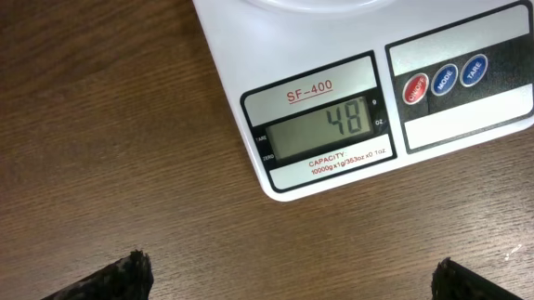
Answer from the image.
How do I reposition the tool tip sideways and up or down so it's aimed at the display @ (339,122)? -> Right by 0.022m and up by 0.026m.
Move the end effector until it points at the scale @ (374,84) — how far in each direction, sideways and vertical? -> Right by 0.038m and up by 0.044m.
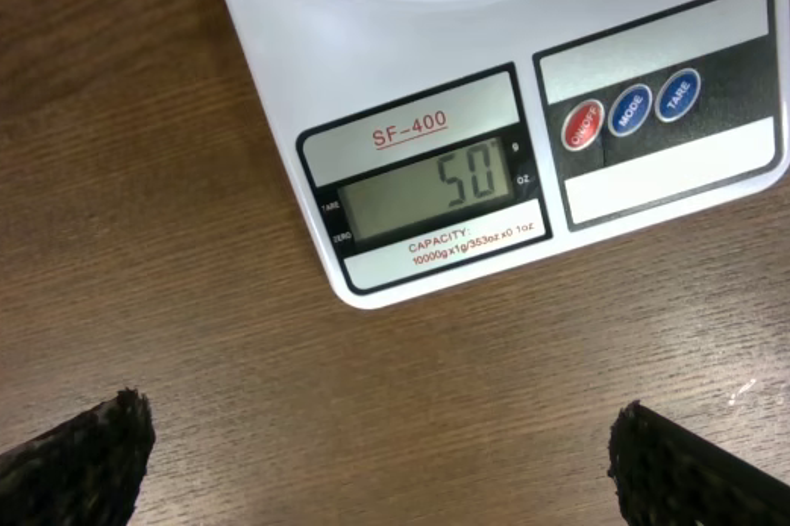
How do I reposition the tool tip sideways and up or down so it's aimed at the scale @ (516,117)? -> Right by 0.038m and up by 0.044m.
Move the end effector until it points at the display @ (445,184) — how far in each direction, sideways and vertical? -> Right by 0.018m and up by 0.024m.
